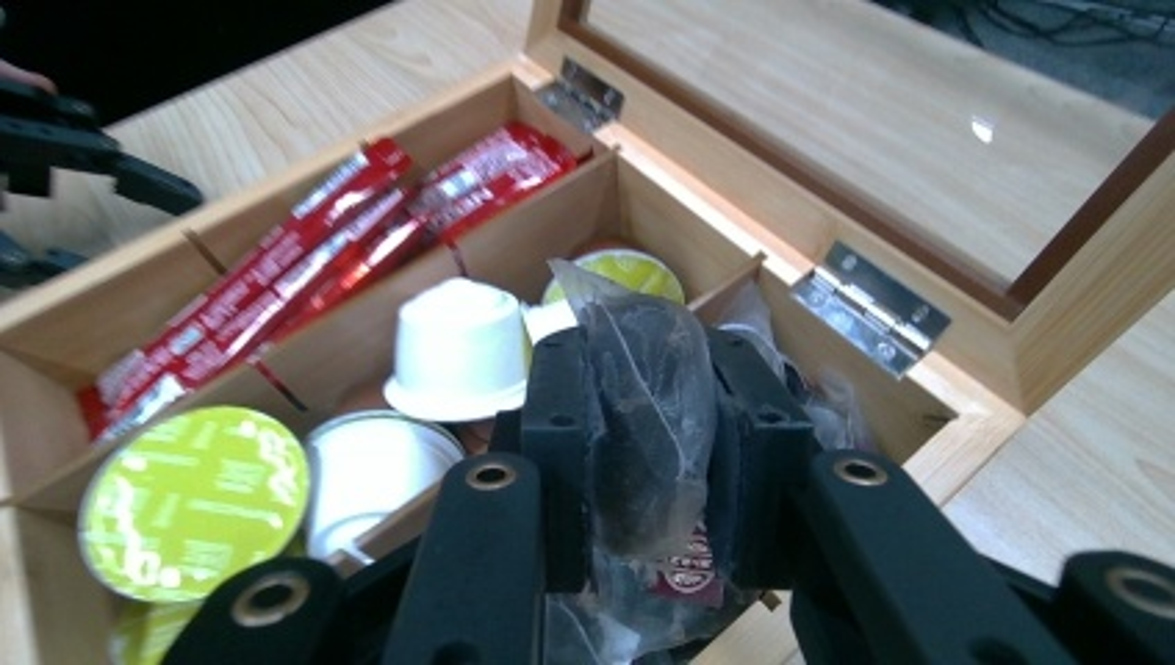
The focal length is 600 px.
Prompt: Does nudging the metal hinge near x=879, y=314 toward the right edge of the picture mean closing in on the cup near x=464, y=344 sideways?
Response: No

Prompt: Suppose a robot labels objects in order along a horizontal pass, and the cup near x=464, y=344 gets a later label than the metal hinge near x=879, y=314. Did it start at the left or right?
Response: Right

